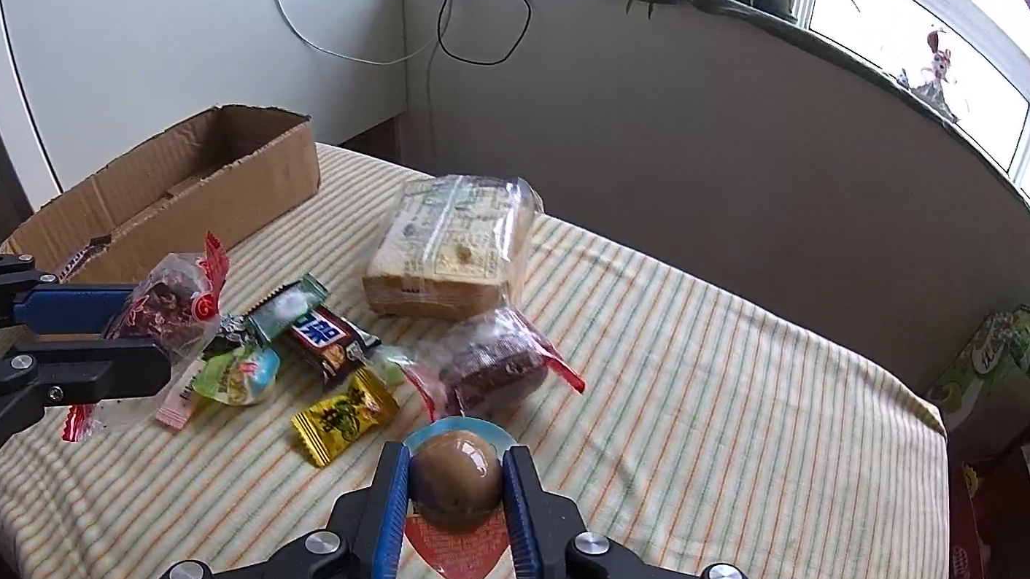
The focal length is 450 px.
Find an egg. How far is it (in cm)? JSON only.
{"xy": [457, 480], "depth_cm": 11.1}
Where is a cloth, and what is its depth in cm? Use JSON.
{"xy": [721, 434], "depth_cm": 20.1}
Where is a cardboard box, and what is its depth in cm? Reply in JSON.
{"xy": [230, 168], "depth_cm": 25.4}
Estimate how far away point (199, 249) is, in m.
0.270
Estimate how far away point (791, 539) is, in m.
0.158
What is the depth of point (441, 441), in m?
0.118
